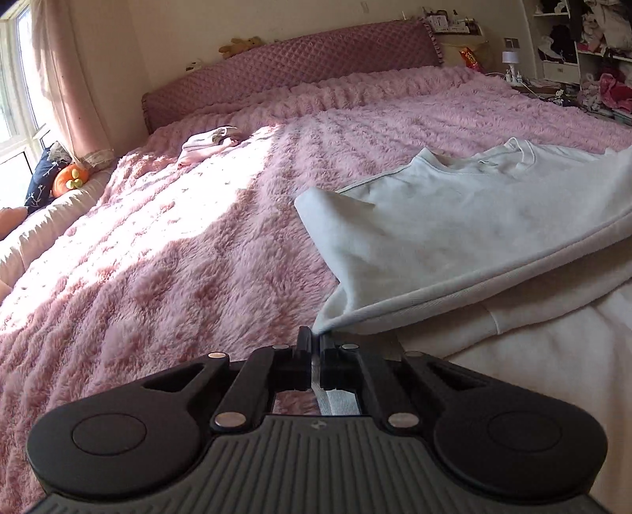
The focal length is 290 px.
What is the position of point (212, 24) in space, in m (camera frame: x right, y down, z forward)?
(-0.769, -1.760, 1.555)

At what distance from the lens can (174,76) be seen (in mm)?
1737

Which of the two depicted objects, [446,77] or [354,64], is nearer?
[446,77]

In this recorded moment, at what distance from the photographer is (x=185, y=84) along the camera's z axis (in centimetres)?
162.7

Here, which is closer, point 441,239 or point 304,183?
point 441,239

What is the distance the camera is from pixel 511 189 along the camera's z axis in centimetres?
27.5

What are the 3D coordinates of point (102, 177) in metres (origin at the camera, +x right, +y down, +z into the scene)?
(-1.043, -0.415, 1.122)

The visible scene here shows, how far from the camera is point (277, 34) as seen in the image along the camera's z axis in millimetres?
1654

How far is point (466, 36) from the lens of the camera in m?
1.425

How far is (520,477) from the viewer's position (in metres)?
0.035

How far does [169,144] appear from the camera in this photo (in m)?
1.326

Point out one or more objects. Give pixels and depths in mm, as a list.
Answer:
- pink fluffy blanket (178, 245): 356 mm
- white sweatshirt (454, 222): 251 mm
- orange toy (69, 180): 994 mm
- small folded pinkish garment (209, 144): 1083 mm
- headboard (296, 63): 1571 mm

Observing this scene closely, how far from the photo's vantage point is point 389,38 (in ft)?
4.832

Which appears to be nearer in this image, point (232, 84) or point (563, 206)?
point (563, 206)

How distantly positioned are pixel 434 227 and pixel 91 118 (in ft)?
5.220

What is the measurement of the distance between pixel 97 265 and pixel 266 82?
1684mm

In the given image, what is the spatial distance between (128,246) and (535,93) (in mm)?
1757

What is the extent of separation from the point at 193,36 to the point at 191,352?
7.832 feet
